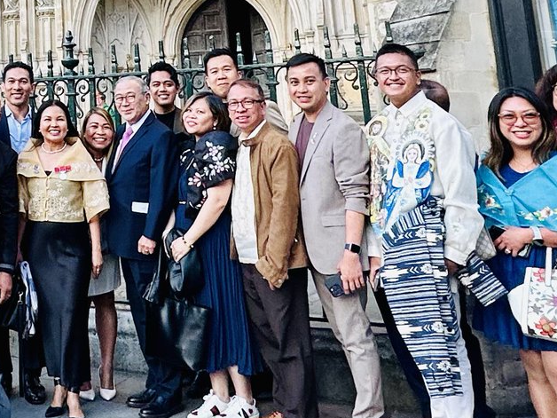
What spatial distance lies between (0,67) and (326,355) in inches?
478

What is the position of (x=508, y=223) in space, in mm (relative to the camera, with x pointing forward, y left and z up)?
(2659, -1062, -67)

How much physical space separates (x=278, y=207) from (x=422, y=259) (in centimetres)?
82

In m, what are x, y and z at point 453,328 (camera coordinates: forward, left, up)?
(2.67, -0.82, -0.56)

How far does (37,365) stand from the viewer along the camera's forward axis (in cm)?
390

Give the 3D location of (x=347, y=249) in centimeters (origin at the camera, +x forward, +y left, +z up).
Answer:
(293, -35, -21)

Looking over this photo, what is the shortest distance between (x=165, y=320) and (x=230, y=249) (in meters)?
0.61

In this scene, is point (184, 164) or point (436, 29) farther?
point (436, 29)

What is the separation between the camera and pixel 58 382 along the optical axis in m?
3.64

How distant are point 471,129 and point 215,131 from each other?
7.25ft

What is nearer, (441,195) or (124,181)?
(441,195)

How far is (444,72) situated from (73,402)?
3524mm

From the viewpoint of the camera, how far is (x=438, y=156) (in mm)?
2655

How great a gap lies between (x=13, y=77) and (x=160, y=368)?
2390 mm

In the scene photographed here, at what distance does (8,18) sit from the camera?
12981mm

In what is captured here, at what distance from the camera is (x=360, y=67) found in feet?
14.5

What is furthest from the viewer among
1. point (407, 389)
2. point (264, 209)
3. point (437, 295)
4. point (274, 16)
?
point (274, 16)

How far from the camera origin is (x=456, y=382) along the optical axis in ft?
8.69

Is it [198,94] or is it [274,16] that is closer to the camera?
[198,94]

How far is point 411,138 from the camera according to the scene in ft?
8.90

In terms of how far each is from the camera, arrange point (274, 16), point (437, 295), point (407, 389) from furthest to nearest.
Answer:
point (274, 16), point (407, 389), point (437, 295)

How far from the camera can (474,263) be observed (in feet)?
8.71

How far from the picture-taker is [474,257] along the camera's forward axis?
266 centimetres
